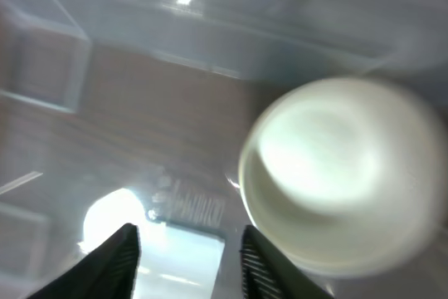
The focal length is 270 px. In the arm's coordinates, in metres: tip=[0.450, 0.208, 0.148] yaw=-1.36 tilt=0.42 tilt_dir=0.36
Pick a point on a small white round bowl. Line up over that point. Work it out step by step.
Small white round bowl: at (344, 163)
Spot straight below the gripper: (198, 185)
Offset right in the image: about 0.115 m
Offset up in the image: about 0.022 m
Image right, in the arm's axes = (cos(yaw), sin(yaw)) = (cos(-1.36), sin(-1.36)) = (0.209, -0.978)
Image up, in the arm's axes = (-sin(yaw), cos(yaw)) = (0.978, 0.209)
Move = offset right * image right + offset up * image up = 0.115 * (0.209, -0.978) + 0.022 * (0.978, 0.209) = (0.046, -0.108) m
Goal = tip + move = (0.450, 0.208) + (0.046, -0.108) = (0.496, 0.100) m
Distance to move = sqrt(0.046^2 + (-0.108)^2) = 0.117 m
Lined up to begin with (within 0.02 m)? 0.117 >= 0.02, so no
